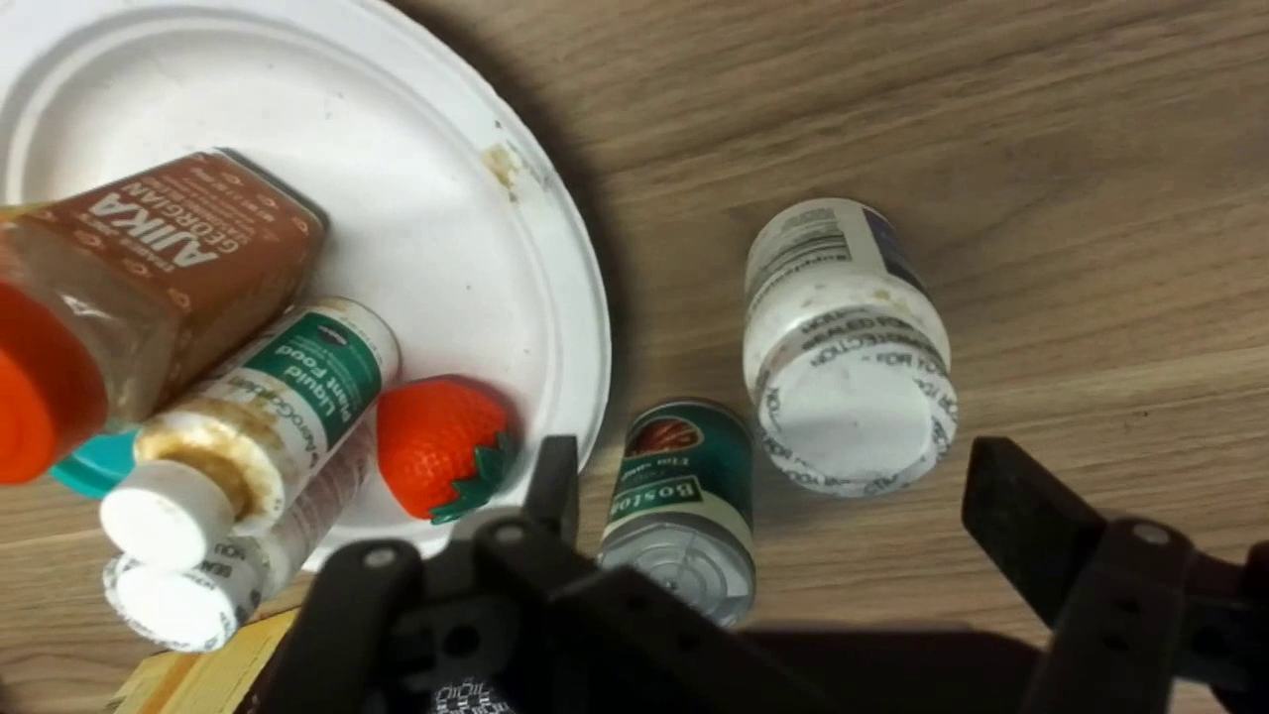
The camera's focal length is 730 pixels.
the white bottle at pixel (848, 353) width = 4.3 centimetres
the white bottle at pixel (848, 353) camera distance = 14.1 centimetres
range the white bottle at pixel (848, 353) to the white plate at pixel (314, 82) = 17.1 centimetres
